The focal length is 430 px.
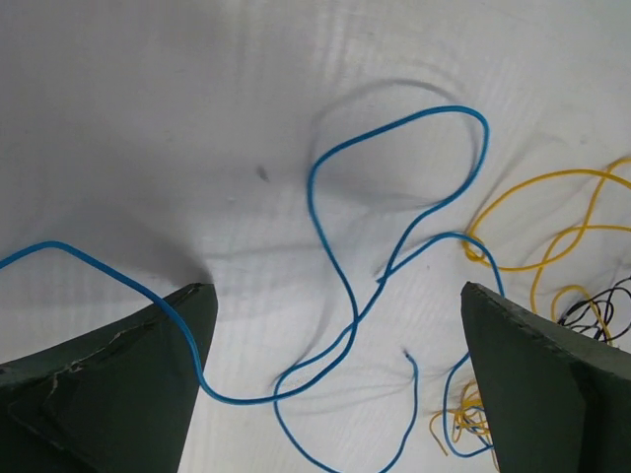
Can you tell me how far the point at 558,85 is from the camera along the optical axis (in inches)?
5.84

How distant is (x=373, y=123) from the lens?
13.5 cm

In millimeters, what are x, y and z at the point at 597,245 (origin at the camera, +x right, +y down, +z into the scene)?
(149, 5, 215)

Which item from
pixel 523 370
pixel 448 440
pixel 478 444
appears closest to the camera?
pixel 523 370

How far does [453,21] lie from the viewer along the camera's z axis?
0.123 m

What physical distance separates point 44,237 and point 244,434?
5.27 inches

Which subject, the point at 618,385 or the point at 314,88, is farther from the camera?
the point at 314,88

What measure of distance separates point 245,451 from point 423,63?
0.646 ft

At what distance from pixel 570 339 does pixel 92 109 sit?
0.409ft

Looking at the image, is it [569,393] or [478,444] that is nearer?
[569,393]

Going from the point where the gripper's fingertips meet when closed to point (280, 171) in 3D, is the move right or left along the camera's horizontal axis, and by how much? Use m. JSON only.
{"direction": "left", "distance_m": 0.018}

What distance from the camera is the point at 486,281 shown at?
20.0cm

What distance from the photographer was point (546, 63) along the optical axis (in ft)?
0.464

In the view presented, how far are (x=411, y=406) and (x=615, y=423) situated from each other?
0.650 feet

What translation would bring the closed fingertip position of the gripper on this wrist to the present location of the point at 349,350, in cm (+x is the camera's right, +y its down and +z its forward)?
(0.8, 3.3, 4.8)

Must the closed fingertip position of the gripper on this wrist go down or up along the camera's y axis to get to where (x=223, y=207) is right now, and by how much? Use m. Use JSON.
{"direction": "up", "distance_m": 0.029}

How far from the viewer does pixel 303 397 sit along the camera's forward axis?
0.207 metres

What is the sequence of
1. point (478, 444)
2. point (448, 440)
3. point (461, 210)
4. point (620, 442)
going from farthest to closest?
point (478, 444) > point (448, 440) > point (461, 210) > point (620, 442)

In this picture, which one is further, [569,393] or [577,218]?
[577,218]

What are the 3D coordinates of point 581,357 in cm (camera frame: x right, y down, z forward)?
(5.1, 2.3, 7.8)

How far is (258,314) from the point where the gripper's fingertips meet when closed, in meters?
0.035

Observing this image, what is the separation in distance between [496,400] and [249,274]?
0.089m

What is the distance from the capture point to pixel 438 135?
0.474ft

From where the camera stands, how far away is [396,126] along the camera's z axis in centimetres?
13.8

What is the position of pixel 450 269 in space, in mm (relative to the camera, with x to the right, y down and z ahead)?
(60, 15, 187)

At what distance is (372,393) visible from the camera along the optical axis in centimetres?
22.4

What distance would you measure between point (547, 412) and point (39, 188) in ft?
0.436
